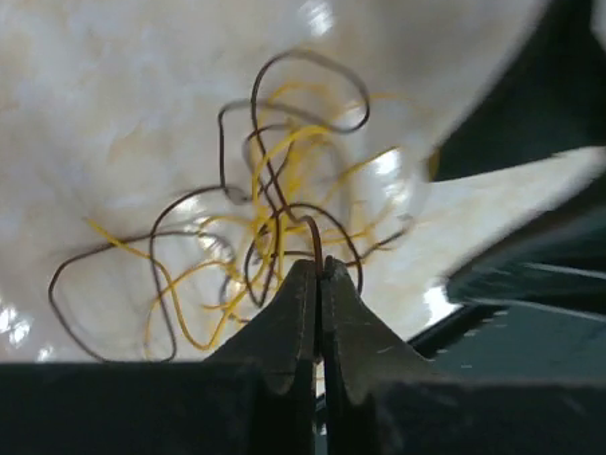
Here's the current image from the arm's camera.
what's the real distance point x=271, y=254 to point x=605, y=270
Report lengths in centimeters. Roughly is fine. It comes to 16 cm.
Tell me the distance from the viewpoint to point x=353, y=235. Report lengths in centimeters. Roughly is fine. I'd estimate 29 cm.
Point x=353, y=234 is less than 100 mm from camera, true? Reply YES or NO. NO.
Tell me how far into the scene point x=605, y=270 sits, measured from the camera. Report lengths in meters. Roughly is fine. Around 0.17 m.
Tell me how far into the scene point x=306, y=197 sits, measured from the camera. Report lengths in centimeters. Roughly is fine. About 27 cm.
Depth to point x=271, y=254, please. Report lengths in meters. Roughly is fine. 0.28 m from the camera.
